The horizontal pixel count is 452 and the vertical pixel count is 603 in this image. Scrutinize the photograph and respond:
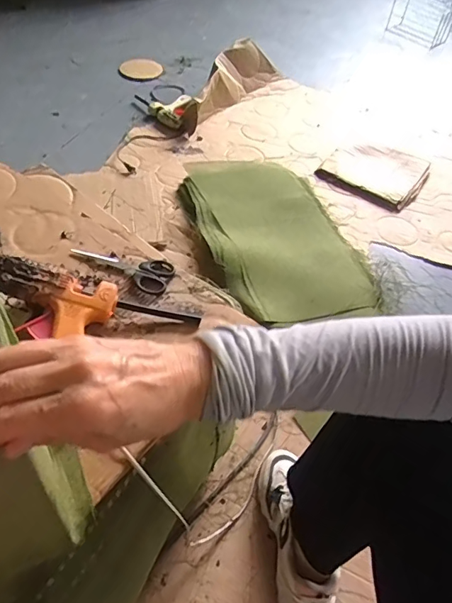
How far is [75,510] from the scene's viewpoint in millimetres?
477

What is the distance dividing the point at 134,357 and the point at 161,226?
96.6 centimetres

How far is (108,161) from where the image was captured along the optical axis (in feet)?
4.529

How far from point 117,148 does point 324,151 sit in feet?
2.326

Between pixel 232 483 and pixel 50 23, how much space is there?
6.653 feet

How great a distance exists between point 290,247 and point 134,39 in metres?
1.353

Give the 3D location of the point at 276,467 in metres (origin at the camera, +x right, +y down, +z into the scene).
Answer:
(0.087, 0.283, 0.807)

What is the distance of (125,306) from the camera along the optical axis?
62.5 cm

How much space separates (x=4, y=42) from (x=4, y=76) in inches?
14.72

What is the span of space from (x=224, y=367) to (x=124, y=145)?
1271 mm

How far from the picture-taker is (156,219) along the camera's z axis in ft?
4.033

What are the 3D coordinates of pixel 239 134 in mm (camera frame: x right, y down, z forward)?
(45, -544, 1541)

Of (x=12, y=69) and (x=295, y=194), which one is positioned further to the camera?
(x=12, y=69)

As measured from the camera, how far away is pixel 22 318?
1.998 ft

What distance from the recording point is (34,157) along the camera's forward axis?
4.548ft

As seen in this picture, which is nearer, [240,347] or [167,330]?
[240,347]

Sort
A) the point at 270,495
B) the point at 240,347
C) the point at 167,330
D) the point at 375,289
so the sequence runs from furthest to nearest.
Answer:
1. the point at 375,289
2. the point at 270,495
3. the point at 167,330
4. the point at 240,347

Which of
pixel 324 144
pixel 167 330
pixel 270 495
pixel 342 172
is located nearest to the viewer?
pixel 167 330

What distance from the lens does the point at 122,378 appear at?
0.269m

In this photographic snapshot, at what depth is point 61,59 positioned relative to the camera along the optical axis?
173.3 cm

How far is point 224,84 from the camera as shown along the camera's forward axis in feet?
5.265

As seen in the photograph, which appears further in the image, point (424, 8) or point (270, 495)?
point (424, 8)

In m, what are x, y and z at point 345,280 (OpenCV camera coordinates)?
(0.284, -0.050, 1.123)
